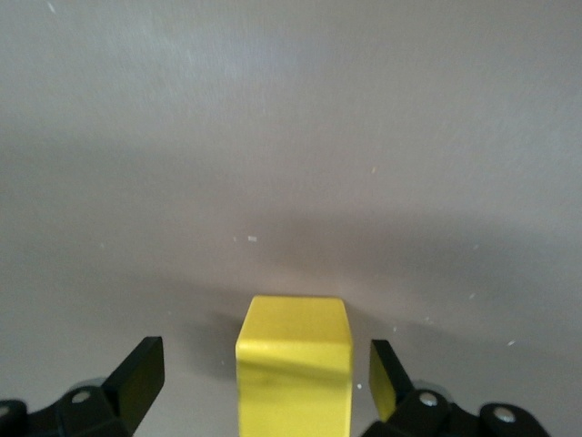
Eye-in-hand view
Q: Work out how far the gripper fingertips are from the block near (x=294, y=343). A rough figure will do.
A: around 0.02 metres
